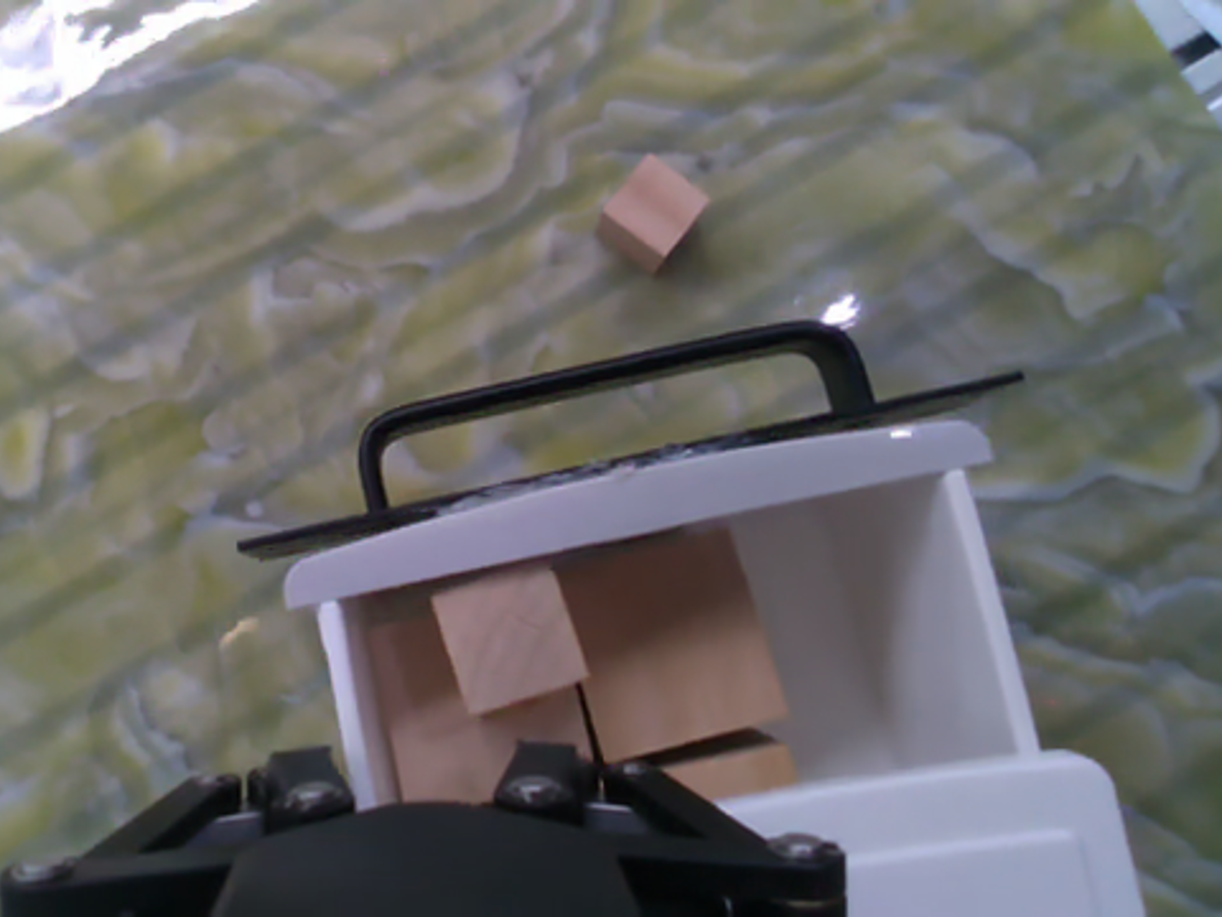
How wide is the block near (x=500, y=612), so I know how far to open the claw in cm? 3.3
In this picture, how far from the camera is the black handle near (x=805, y=340) in cm? 33.2
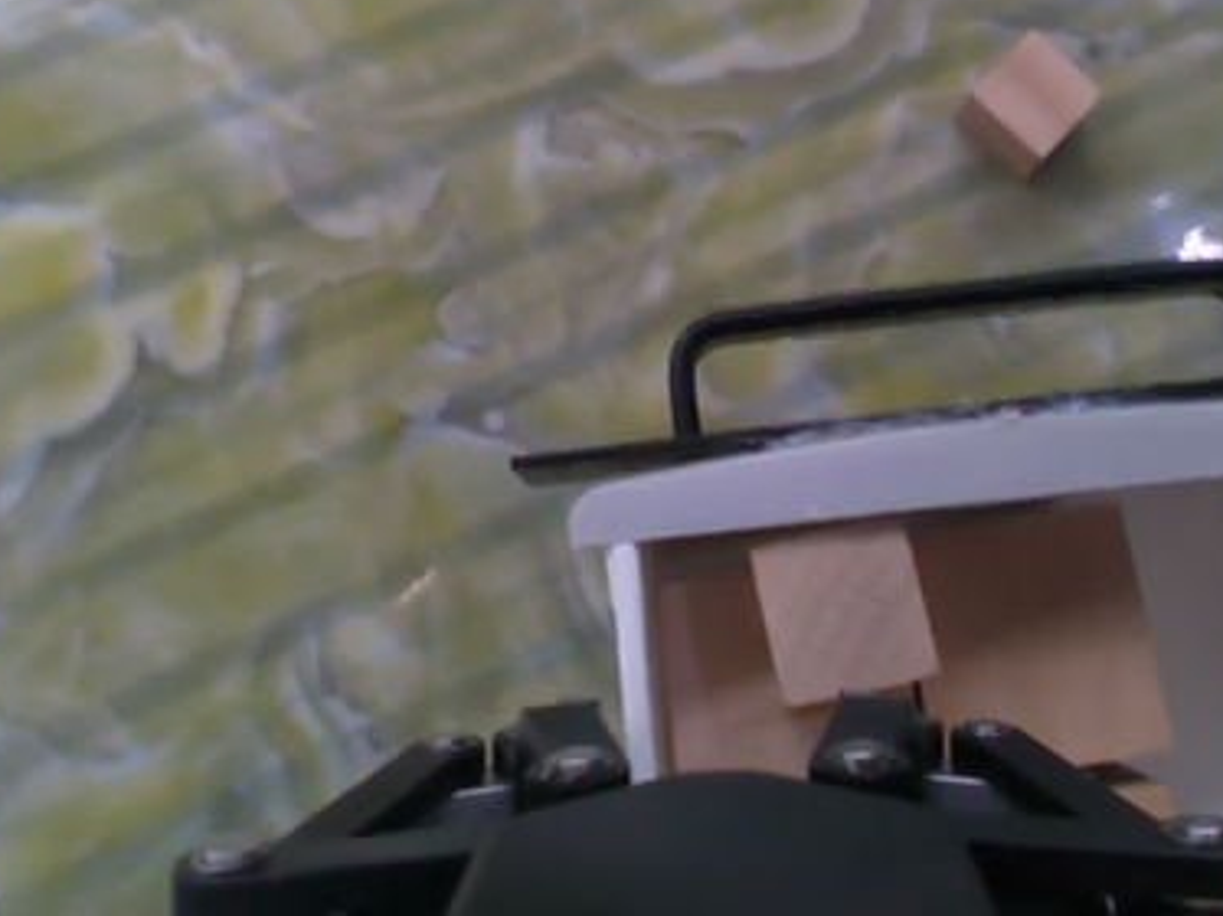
In this picture, how far from the camera is the block near (x=1034, y=99) in cm? 45.7
